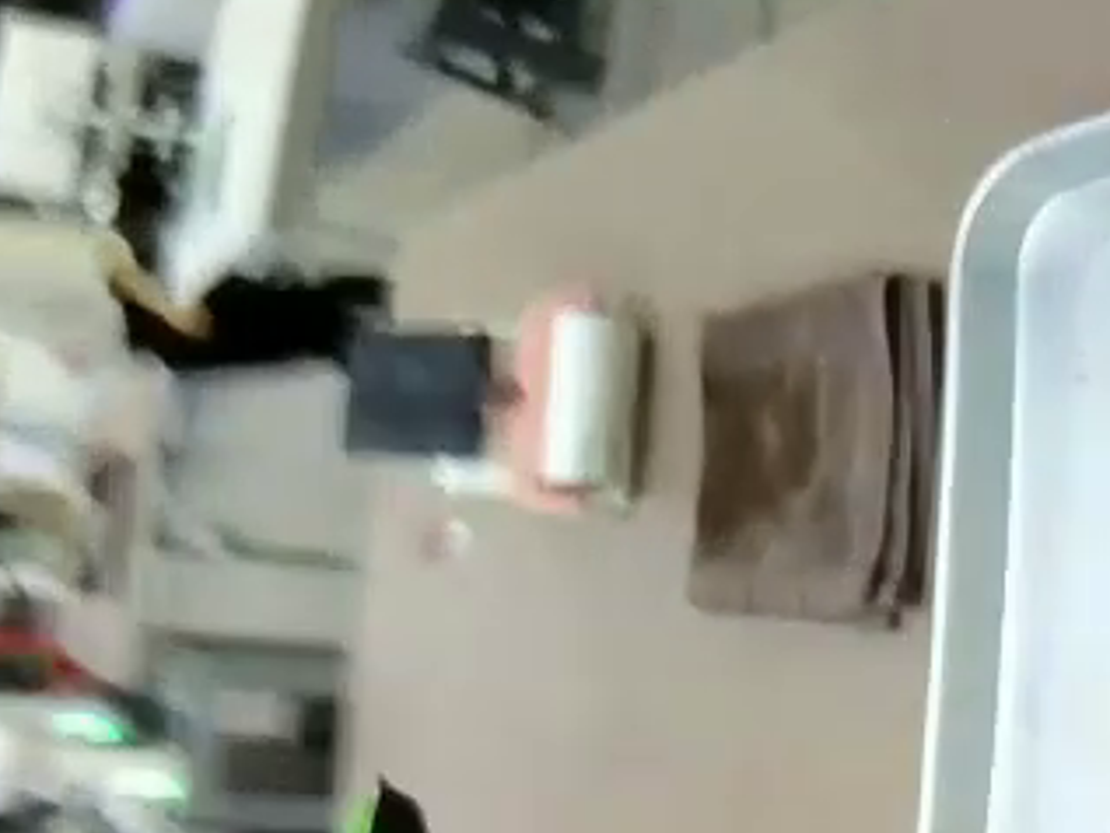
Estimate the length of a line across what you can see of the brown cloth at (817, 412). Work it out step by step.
True size ~ 16.3 cm
Edge pixels: (808, 617), (824, 285)
Size in pixels = sqrt((824 - 808)**2 + (617 - 285)**2) = 332 px
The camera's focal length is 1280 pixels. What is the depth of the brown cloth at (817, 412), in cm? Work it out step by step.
Distance from the camera = focal length * true size / size in pixels = 1280 * 16.3 / 332 = 62.8 cm
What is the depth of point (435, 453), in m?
0.753
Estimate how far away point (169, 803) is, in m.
2.193
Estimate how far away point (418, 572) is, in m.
1.025
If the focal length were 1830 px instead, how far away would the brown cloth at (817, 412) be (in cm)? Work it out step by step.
Distance from the camera = focal length * true size / size in pixels = 1830 * 16.3 / 332 = 89.8 cm
